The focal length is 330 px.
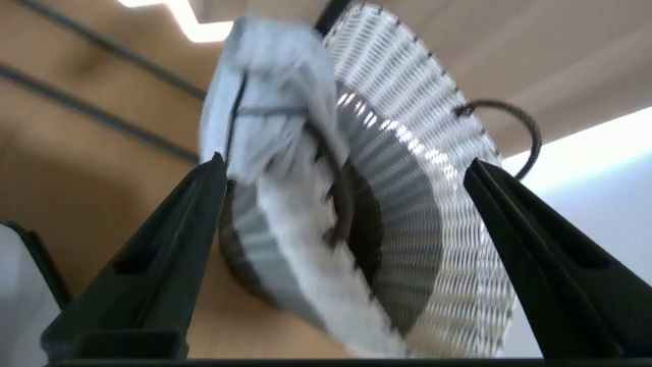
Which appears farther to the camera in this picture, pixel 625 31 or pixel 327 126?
pixel 625 31

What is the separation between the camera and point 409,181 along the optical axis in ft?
2.14

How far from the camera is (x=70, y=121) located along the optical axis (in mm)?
611

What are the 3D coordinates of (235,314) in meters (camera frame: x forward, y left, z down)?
(0.684, 0.187, 0.271)

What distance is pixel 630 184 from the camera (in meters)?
0.76

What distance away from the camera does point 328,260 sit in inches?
14.26

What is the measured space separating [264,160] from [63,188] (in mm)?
473

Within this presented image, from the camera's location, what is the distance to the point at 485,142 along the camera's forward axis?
518mm

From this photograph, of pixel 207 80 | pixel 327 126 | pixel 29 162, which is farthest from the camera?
pixel 207 80

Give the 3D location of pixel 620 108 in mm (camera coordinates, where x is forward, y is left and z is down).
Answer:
(803, -727, -187)

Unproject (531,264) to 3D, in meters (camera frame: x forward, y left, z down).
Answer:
(0.128, -0.081, 0.031)

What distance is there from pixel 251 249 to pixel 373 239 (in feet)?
0.98

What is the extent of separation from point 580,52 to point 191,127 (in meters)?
0.89

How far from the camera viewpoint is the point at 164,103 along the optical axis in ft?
2.31

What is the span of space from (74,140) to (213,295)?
0.40 m

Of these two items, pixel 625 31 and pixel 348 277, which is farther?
pixel 625 31

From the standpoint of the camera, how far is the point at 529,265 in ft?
0.43

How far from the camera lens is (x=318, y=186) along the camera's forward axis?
1.132 feet

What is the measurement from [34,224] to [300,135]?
0.53 metres

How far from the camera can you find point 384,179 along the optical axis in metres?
0.71

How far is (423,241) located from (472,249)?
101 millimetres

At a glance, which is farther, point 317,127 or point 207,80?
point 207,80

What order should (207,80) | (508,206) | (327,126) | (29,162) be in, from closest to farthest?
(508,206) → (327,126) → (29,162) → (207,80)
